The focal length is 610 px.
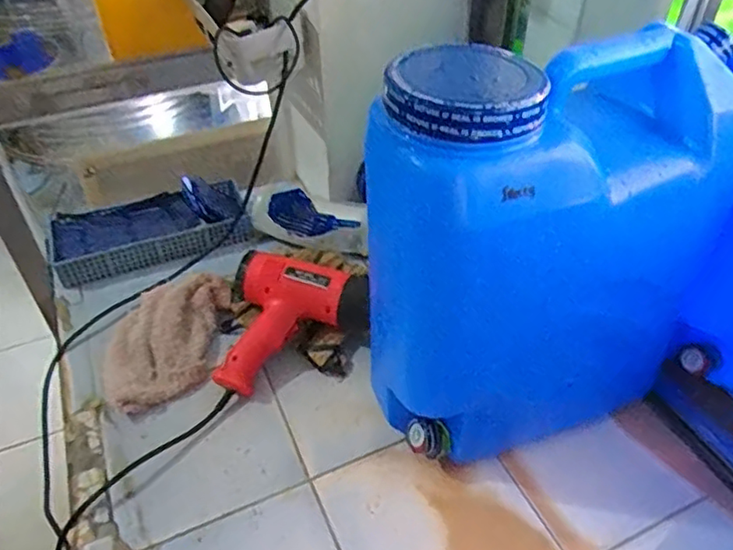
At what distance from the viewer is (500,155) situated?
0.422 m

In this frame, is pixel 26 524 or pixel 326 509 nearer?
pixel 326 509

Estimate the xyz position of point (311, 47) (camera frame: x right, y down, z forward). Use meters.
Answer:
(-0.072, -0.302, 0.813)

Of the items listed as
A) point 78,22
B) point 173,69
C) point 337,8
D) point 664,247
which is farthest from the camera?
point 78,22

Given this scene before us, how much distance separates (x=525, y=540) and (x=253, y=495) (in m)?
0.285

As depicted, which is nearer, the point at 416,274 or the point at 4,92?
the point at 416,274

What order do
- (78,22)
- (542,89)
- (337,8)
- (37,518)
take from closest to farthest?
(542,89) < (337,8) < (37,518) < (78,22)

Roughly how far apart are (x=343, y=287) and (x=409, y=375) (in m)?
0.202

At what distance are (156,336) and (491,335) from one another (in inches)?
17.95

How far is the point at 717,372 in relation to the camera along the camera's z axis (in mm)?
679

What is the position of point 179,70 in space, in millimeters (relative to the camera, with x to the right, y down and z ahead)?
(-322, -353, 1060)

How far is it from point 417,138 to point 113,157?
873mm

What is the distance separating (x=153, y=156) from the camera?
3.700 ft

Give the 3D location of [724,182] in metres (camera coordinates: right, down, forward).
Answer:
(0.303, -0.078, 0.508)

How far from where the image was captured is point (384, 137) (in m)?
0.463

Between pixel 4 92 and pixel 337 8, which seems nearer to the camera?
pixel 337 8

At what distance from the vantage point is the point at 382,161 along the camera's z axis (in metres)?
0.480

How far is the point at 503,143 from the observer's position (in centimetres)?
41.9

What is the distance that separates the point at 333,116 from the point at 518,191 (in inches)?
21.48

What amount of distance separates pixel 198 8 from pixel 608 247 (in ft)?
2.363

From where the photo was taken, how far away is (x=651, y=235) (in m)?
0.507

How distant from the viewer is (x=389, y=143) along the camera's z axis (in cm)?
45.4

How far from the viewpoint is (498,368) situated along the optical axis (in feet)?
1.901
